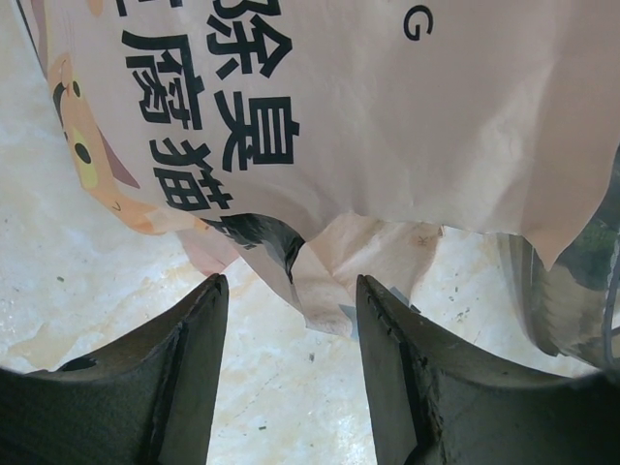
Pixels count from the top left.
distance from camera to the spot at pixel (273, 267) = 14.2 cm
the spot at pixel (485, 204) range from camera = 10.6 cm
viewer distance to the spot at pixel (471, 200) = 10.6 cm
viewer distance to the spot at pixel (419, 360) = 7.8 cm
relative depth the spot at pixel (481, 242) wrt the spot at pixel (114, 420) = 35.2 cm
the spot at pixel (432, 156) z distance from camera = 10.4 cm
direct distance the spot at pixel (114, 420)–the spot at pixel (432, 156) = 8.6 cm
